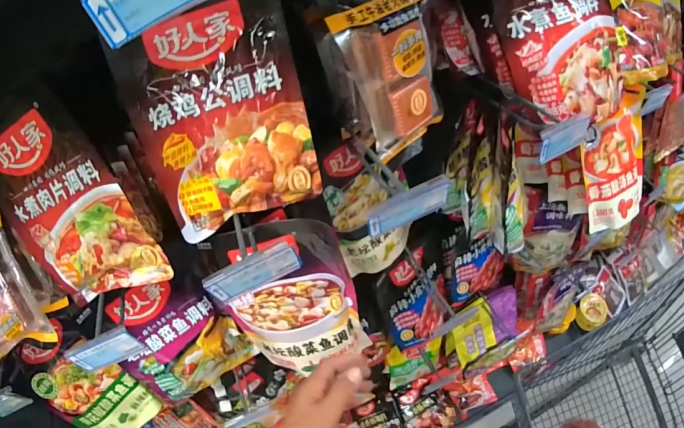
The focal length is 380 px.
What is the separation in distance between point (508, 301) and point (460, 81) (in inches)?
24.77

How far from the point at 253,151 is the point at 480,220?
1.362ft

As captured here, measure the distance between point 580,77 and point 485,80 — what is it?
13.6 centimetres

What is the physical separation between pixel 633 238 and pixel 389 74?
1356 mm

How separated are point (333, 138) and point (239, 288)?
10.12 inches

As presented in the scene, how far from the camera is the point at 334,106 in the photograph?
0.489 m

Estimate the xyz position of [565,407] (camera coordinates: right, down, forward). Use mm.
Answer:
(634, 523, 837)

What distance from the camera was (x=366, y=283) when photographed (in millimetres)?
673

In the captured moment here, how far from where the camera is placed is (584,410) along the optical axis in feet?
2.653

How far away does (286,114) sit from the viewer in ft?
1.152

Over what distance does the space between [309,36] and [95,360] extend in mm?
409

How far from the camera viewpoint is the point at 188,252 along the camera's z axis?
454mm

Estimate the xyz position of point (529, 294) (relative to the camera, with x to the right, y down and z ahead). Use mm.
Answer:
(528, 215, 966)

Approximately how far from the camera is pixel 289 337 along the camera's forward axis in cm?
48.3

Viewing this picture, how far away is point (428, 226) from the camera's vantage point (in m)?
0.731

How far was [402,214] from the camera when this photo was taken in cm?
35.5

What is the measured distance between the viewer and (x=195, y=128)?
33.8 cm

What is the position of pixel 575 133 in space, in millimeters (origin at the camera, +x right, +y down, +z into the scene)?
(269, -101, 380)
